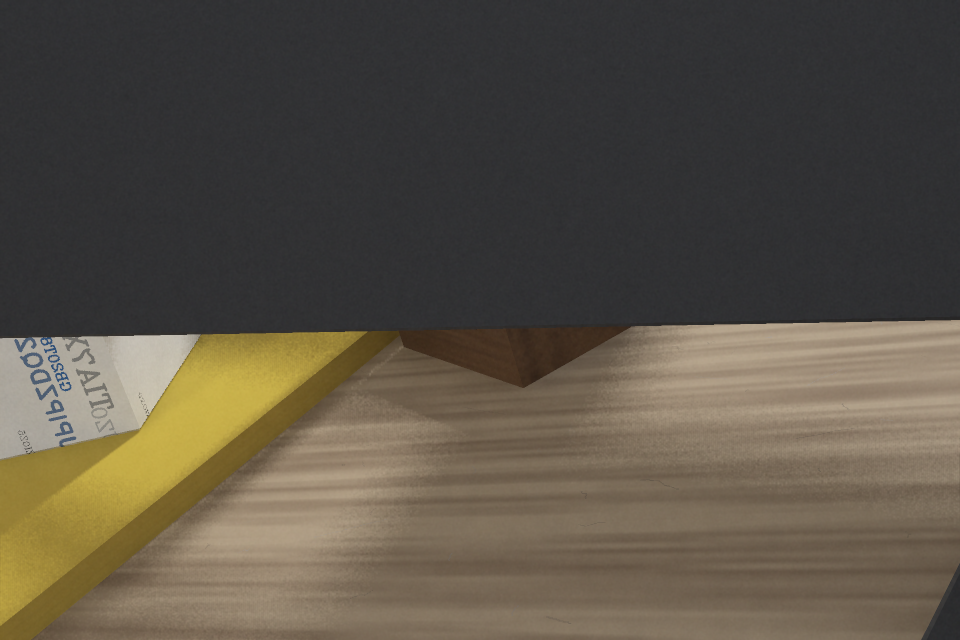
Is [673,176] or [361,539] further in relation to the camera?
[361,539]

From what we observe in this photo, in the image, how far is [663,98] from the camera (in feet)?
0.667

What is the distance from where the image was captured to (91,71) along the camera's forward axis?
0.257 m

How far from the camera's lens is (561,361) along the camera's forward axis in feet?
1.357

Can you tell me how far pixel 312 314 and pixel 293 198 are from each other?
0.021m

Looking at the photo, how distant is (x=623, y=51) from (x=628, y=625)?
0.131m

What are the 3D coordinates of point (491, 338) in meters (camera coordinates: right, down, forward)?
(0.003, 0.005, 0.410)

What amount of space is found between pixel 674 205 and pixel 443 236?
0.040m

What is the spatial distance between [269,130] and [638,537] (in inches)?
5.05

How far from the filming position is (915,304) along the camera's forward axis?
198mm

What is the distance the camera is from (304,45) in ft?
0.757

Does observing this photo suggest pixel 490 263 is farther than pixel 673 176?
Yes

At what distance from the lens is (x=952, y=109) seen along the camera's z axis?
7.24 inches

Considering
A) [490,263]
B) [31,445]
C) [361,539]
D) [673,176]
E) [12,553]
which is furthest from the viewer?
[31,445]

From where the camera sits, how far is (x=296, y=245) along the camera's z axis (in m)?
0.251

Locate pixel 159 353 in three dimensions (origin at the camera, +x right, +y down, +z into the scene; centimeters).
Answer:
(-9.4, 1.0, 45.9)

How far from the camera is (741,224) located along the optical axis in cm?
20.6

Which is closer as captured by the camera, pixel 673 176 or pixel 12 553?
pixel 673 176

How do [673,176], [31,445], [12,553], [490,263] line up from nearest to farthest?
[673,176] < [490,263] < [12,553] < [31,445]

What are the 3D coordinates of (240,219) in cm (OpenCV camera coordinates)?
(-3.9, -1.6, 25.5)

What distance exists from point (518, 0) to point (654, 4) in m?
0.020

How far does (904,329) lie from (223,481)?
17.6cm

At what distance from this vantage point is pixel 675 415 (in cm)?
37.0
